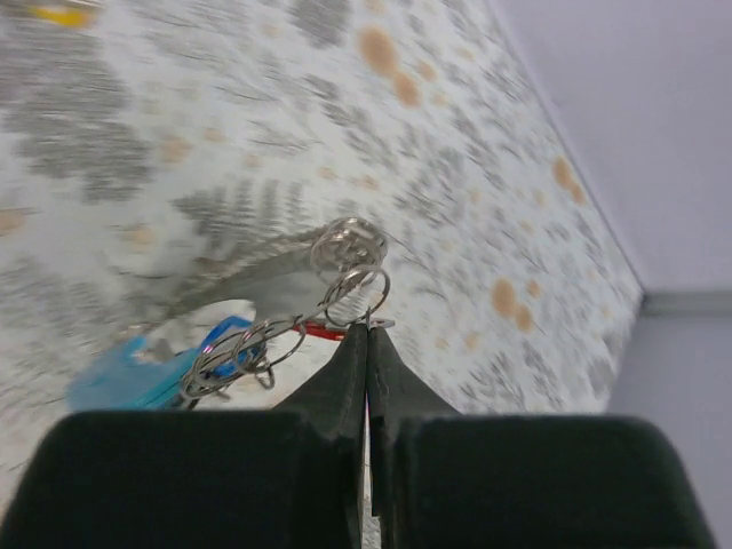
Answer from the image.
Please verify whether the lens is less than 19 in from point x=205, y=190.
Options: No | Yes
Yes
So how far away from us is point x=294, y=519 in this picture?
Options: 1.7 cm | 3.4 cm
3.4 cm
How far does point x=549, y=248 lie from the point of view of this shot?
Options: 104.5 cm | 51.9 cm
51.9 cm
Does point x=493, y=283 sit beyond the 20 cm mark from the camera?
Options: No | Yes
Yes
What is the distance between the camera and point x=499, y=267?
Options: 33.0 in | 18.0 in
18.0 in
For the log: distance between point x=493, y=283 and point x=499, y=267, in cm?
2.0 cm
